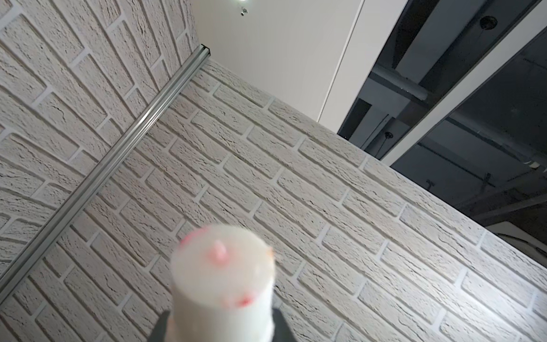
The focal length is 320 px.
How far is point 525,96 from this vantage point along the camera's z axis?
7.108ft

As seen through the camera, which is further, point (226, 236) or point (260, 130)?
point (260, 130)

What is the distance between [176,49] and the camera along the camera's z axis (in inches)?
28.93

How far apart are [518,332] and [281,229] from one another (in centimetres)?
45.1

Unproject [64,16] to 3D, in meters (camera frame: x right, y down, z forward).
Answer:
(-0.325, -0.224, 0.432)

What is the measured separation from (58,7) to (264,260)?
1.744ft

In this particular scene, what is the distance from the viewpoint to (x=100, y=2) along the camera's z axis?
0.474 m

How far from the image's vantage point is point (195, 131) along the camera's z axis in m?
0.768

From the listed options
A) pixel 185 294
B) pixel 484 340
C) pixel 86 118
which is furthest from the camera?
pixel 484 340

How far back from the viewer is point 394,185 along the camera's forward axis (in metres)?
0.749

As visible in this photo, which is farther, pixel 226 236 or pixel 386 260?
pixel 386 260

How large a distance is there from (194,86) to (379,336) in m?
0.797

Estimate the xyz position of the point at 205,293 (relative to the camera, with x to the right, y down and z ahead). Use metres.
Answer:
(-0.014, 0.022, 0.064)

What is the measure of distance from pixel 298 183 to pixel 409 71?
1932 mm

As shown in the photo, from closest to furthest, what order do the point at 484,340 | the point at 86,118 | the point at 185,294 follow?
the point at 185,294 → the point at 86,118 → the point at 484,340

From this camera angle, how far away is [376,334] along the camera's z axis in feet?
0.295

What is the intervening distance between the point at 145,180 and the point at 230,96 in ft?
0.948

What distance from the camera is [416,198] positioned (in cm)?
74.5

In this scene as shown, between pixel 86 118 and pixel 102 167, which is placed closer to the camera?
pixel 86 118

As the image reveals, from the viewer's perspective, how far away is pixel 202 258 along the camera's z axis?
0.070 meters

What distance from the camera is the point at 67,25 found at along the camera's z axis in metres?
0.444

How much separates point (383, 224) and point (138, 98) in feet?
1.981

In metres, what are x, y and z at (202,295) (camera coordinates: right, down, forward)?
(-0.015, 0.023, 0.064)
